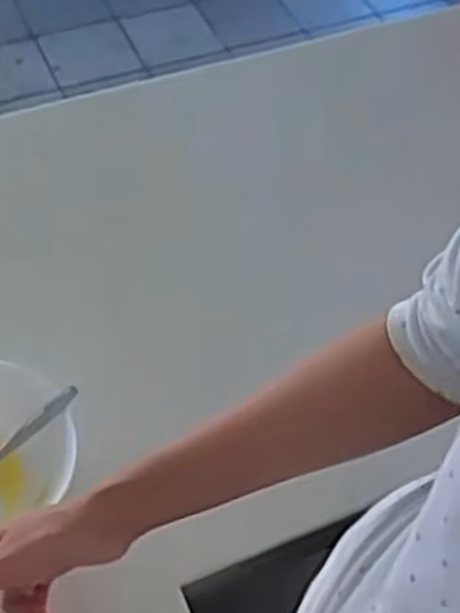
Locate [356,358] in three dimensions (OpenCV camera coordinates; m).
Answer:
(0.066, 0.027, 0.503)

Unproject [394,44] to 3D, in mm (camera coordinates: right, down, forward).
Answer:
(189, -301, 1083)

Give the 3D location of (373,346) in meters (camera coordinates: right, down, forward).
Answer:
(0.075, 0.020, 0.501)

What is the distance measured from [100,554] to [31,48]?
67.87 inches

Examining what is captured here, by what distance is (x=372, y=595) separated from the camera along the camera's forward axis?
0.452 meters

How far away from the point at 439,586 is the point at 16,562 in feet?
0.884

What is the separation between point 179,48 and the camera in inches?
85.96

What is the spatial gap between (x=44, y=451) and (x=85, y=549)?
0.146 meters

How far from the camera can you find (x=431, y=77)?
3.730 ft

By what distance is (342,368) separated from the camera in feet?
1.656

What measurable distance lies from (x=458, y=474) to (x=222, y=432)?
20.9 cm

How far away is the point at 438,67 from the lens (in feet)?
3.716

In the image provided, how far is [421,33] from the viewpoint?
1.090m

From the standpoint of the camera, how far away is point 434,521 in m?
0.343

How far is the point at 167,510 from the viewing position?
54.7cm

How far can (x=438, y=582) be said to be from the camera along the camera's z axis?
34.4 centimetres
